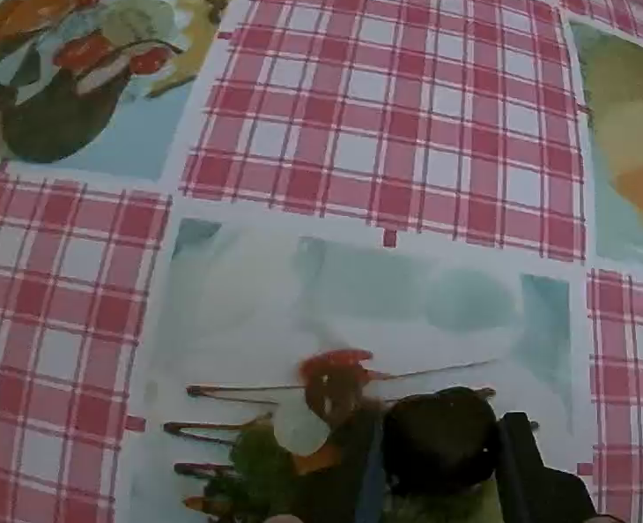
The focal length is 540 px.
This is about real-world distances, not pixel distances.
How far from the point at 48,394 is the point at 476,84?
16.3 cm

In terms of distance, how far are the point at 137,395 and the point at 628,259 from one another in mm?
150

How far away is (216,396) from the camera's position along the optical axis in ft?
0.423

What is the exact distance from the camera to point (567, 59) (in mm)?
186

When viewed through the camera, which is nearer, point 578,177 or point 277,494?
point 277,494

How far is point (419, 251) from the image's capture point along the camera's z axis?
0.485ft

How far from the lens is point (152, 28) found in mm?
174

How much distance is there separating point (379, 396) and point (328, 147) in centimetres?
7.3

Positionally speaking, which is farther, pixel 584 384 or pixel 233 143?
pixel 233 143

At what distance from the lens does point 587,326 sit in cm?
14.3

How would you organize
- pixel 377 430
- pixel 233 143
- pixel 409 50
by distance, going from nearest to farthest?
pixel 377 430 → pixel 233 143 → pixel 409 50

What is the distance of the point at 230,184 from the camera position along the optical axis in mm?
151

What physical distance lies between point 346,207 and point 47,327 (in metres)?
0.090

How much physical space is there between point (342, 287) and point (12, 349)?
0.093 meters

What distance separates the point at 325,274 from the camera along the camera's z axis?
14.3 cm

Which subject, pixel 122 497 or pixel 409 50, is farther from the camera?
pixel 409 50

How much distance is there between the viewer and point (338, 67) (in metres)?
0.171

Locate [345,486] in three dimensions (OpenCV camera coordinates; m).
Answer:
(0.003, 0.040, 0.091)

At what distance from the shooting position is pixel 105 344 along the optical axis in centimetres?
13.1

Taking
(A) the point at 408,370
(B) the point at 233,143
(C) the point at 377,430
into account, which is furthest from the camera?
(B) the point at 233,143

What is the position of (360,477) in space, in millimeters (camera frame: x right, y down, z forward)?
(6, 39, 93)

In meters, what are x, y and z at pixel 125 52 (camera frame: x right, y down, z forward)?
(-0.070, -0.070, 0.168)

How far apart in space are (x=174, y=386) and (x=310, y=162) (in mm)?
73
